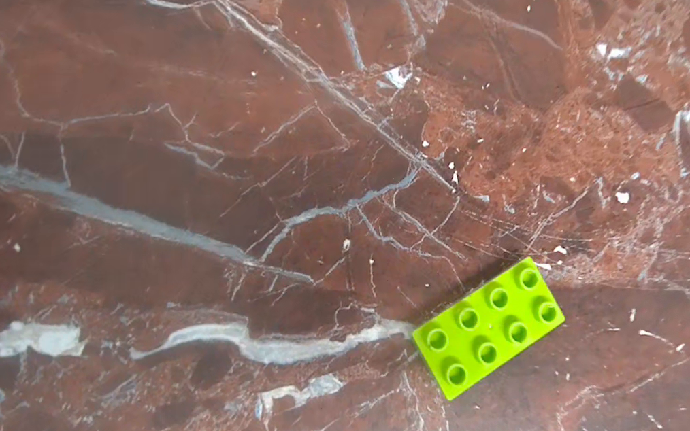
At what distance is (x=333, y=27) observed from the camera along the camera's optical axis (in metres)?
0.227

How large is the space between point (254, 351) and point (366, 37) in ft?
0.473

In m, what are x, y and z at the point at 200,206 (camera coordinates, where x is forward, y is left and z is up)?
(0.209, 0.060, 0.003)

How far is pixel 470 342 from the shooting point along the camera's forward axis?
187 millimetres

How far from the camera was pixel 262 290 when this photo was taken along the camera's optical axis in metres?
0.202

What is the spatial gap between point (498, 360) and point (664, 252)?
103 millimetres

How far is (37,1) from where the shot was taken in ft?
0.741

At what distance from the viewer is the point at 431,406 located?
7.55 inches

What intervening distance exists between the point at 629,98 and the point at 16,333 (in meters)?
0.293

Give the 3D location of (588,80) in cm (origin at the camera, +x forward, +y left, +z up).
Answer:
(22.4, -12.4, 6.4)

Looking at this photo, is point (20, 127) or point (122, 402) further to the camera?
point (20, 127)

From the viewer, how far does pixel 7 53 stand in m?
0.221

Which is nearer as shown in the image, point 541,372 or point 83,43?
point 541,372

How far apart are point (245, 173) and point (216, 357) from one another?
0.075m

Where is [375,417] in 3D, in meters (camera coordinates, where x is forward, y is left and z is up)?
(0.191, -0.014, -0.082)

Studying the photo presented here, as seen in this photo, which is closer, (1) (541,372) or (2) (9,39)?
(1) (541,372)

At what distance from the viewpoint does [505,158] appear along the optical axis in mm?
215

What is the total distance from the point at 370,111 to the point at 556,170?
9.3 centimetres

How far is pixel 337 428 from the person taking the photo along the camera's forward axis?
0.190 metres

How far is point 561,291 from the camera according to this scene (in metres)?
0.202

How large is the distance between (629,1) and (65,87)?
273 mm
